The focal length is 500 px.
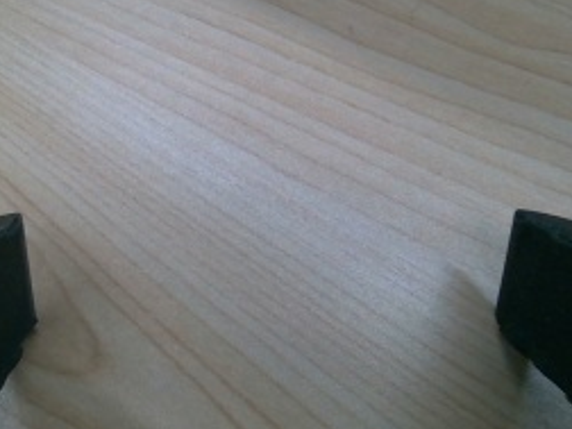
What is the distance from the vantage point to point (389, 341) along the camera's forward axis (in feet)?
0.349

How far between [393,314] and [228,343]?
3.5 cm

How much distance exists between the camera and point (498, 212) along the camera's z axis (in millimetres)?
122

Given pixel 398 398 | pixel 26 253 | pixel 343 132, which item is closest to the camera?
pixel 26 253

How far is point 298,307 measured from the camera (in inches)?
4.19

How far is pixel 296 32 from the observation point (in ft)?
0.443

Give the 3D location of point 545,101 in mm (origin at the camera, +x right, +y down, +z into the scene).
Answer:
(67, -30, 136)

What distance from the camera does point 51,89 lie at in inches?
4.66

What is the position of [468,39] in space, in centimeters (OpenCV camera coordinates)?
(5.0, -4.8, 14.1)

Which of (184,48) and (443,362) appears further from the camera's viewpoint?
(184,48)

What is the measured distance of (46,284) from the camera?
100 mm

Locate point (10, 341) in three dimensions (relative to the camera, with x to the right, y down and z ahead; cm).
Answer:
(-4.3, 2.0, 7.3)

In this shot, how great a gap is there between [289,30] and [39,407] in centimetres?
11.0

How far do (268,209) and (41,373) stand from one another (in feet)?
0.192

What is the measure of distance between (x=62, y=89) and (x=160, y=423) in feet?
0.272

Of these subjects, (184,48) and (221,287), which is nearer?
(221,287)

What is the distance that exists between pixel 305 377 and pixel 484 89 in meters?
0.088

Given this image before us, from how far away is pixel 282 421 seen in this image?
0.320ft

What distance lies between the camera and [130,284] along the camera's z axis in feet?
0.337

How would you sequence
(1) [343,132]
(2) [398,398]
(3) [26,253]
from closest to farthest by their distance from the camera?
(3) [26,253] → (2) [398,398] → (1) [343,132]

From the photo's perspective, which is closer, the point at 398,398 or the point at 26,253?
the point at 26,253

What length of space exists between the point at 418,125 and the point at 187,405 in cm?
8.5

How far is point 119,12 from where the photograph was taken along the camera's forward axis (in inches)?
5.14
